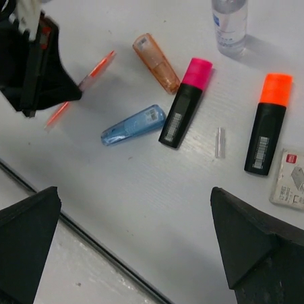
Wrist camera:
Query: Estimate how far the translucent blue marker seen at column 133, row 124 sits to the left or right of the gripper tips. Use cm. Count right as positive.
Result: -0.8
Query: Estimate how far the orange-tipped black highlighter seen at column 268, row 121 sits to the left or right of the gripper tips. Use cm. Count right as positive.
Result: 13.0
Query: Estimate how far the pink-tipped black highlighter seen at column 186, row 111 sits to the left or right of the gripper tips. Use cm. Count right as positive.
Result: 5.2
Query: Estimate how far the translucent orange marker seen at column 155, row 62 sits to the left or right of the gripper tips. Use cm. Use signs: + is right.
Result: 1.8
